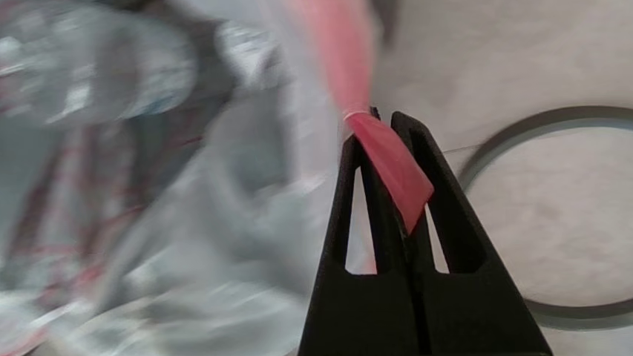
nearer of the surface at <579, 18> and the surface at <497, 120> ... The surface at <579, 18>
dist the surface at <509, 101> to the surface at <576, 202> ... 12 cm
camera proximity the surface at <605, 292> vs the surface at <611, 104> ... The surface at <611, 104>
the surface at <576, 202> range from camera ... 43 cm
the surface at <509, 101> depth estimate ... 39 cm
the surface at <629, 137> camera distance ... 38 cm
